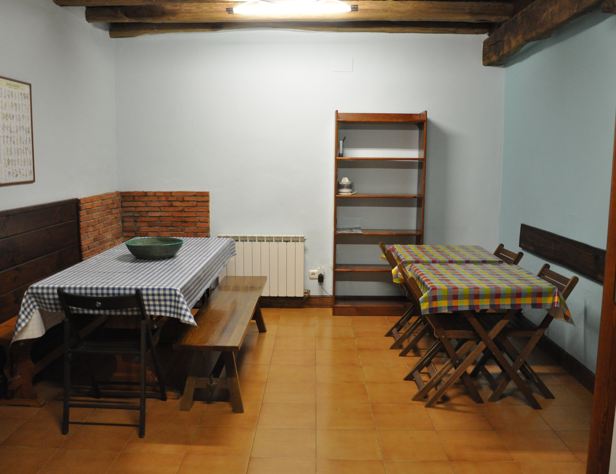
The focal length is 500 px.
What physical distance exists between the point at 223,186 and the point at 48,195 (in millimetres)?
1838

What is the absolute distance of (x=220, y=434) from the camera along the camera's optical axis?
300 cm

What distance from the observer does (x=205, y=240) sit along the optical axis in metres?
4.72

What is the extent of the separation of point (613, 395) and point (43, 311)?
3.14 meters

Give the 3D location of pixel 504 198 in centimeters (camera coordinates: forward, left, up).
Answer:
(536, -211, 42)

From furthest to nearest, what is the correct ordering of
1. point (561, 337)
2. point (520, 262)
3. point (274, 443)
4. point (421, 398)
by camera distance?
1. point (520, 262)
2. point (561, 337)
3. point (421, 398)
4. point (274, 443)

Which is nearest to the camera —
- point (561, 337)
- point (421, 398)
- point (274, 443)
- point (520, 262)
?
point (274, 443)

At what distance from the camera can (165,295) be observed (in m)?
2.97

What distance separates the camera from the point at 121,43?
5.34 metres

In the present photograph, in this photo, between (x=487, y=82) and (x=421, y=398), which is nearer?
(x=421, y=398)

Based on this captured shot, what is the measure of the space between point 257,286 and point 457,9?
10.4 ft

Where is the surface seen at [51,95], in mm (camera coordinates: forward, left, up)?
(4191, 2156, 1184)

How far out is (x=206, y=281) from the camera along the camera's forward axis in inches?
147

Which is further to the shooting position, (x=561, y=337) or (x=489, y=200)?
(x=489, y=200)

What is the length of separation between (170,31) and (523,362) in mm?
4535

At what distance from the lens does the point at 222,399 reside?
346 cm

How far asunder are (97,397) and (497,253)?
3.44 m

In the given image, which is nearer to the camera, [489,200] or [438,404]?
[438,404]

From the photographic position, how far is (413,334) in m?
4.73

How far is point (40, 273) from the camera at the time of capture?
4.01m

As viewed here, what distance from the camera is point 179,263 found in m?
3.67

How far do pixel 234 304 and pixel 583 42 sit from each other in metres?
3.36

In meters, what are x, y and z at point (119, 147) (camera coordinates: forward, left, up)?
(5.48, 2.07, 0.98)
